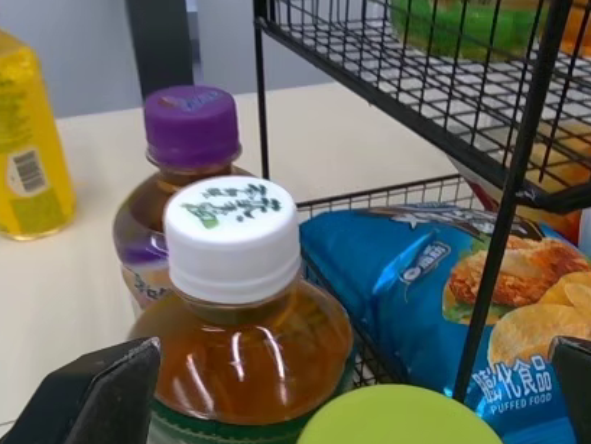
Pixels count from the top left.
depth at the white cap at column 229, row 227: 12 centimetres
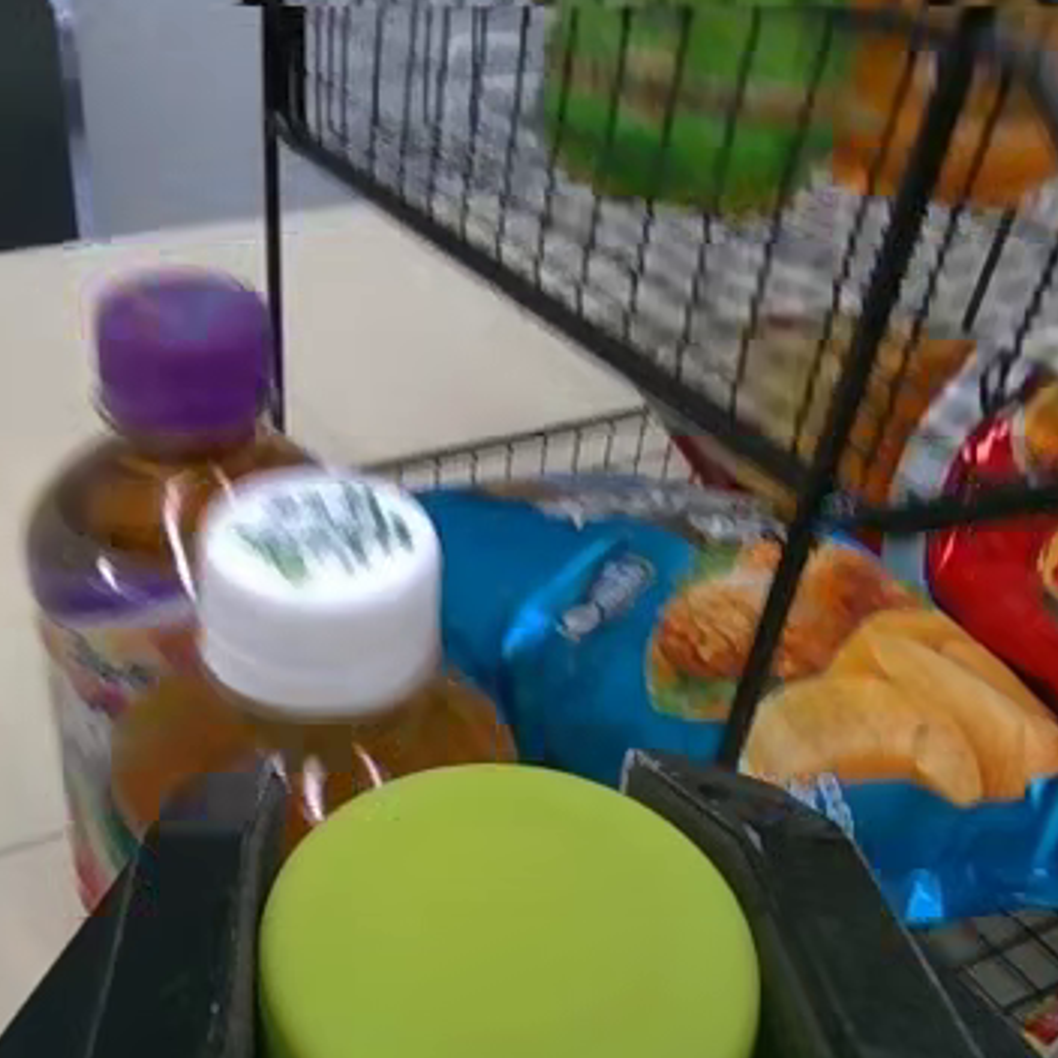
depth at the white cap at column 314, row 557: 14 centimetres
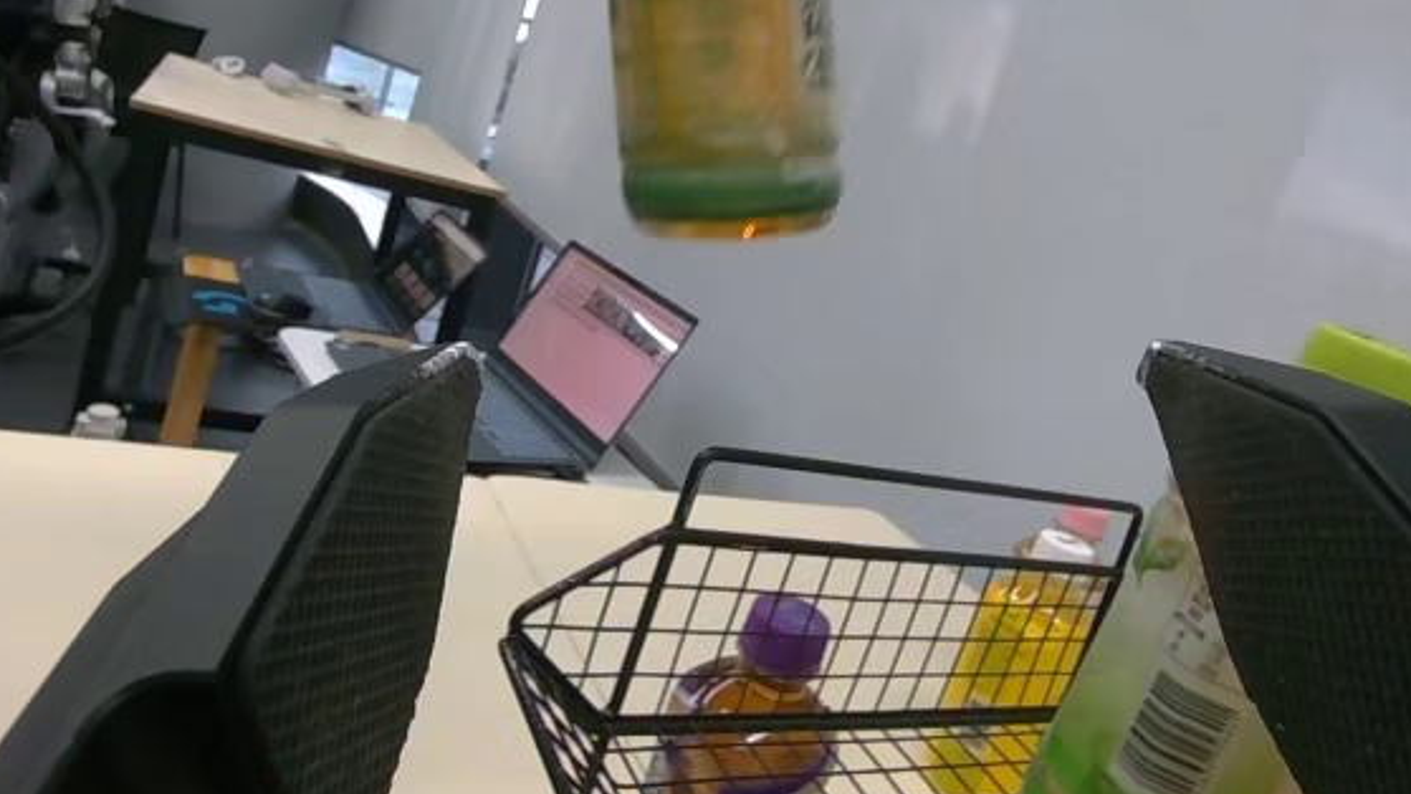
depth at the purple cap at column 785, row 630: 33 centimetres
